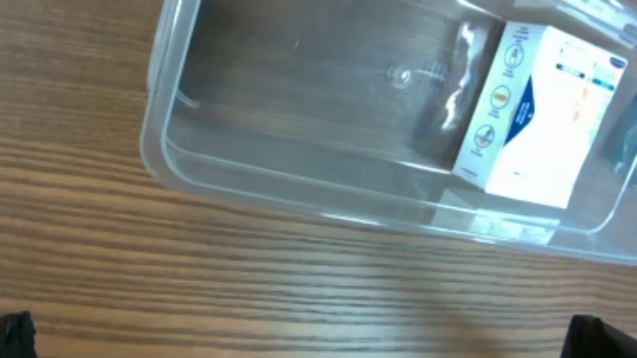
Operator: Find the distance between the white box at pixel column 557, row 73 and the camera. Roughly is fine. Tell me briefly.
Robot: About 33 centimeters.
Operator: Would the white box at pixel column 557, row 73 make it through a 20 centimeters-wide passage?
Robot: Yes
